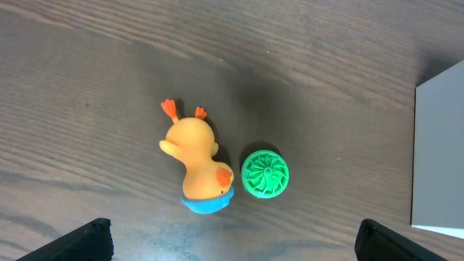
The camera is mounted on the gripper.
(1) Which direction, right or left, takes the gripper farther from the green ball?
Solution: left
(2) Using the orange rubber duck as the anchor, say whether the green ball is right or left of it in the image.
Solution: right
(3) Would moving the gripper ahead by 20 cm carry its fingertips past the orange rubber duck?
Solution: Yes.
